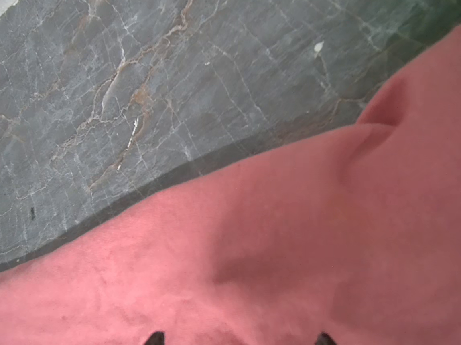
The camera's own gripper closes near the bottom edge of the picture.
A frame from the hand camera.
Sideways, where's the pink cloth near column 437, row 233 compared to the fingertips?
7.0 cm right or so.

Could you estimate how far the pink cloth is from the camera?
9.4 cm from the camera.

vertical distance from gripper axis to the pink cloth (gripper frame)?
Move 3.2 cm up.

